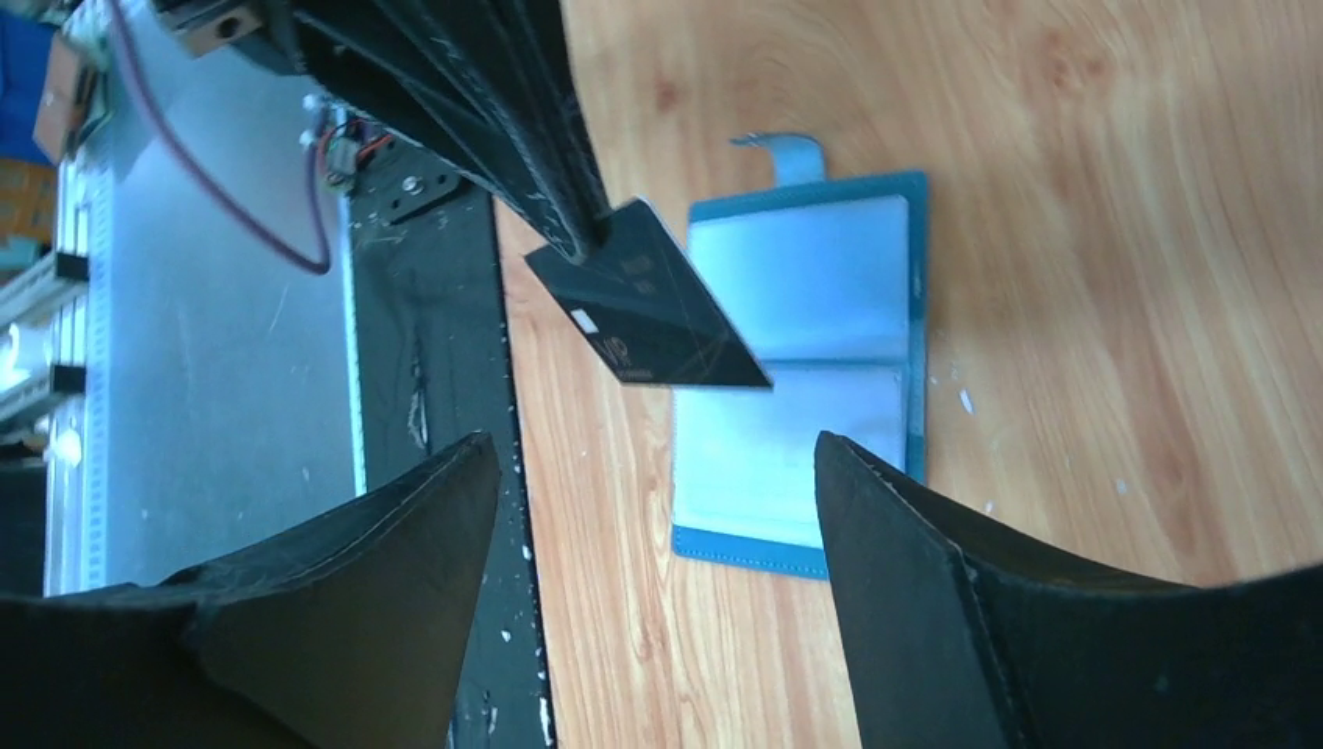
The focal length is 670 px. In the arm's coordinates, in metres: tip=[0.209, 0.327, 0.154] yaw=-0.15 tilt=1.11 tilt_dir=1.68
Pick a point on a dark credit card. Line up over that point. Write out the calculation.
Dark credit card: at (635, 300)
Spot straight below the gripper: (806, 466)
Error right in the picture ≈ -0.006 m
Error up in the picture ≈ 0.039 m
Picture right, in the arm's axes = (cos(yaw), sin(yaw)) = (cos(-0.15), sin(-0.15)) = (0.989, -0.149)
Picture up, in the arm's axes = (-sin(yaw), cos(yaw)) = (0.149, 0.989)
Move = error right × picture right + error up × picture up = -0.006 × (0.989, -0.149) + 0.039 × (0.149, 0.989) = (0.000, 0.039) m
Goal = tip + move = (0.209, 0.327) + (0.000, 0.039) = (0.209, 0.366) m
Distance to move = √(0.000² + 0.039²) = 0.039 m
Lined up before the move (within 0.02 m)? 0.039 ≥ 0.02, so no
